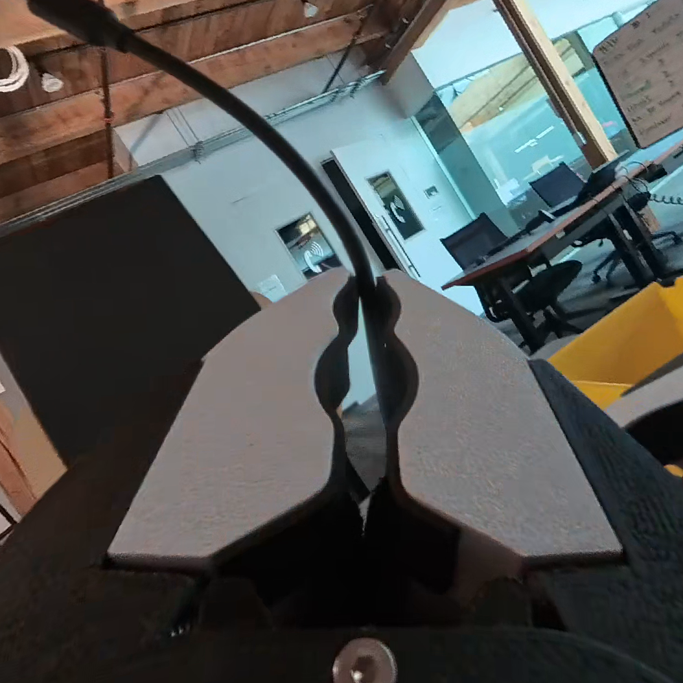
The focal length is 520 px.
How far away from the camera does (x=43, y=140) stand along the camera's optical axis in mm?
3988

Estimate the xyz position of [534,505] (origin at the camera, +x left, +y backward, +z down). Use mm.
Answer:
(-26, -69, 21)

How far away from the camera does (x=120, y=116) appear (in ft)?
13.96

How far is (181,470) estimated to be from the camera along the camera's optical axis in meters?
0.08

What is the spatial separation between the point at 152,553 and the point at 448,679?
0.04 m

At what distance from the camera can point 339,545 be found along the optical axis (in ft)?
0.26

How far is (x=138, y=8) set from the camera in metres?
3.15

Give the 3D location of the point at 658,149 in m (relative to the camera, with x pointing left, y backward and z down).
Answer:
(-2.055, -3.177, -1.243)

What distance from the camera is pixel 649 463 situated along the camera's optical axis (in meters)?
0.07

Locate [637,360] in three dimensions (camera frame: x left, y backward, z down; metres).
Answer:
(-0.341, -0.578, 0.020)

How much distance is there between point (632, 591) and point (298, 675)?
3.8 cm

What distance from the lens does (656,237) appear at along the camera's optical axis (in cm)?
400.5

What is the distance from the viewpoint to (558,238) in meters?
2.60

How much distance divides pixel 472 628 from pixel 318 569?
2.8 centimetres

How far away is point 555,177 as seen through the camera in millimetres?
4070
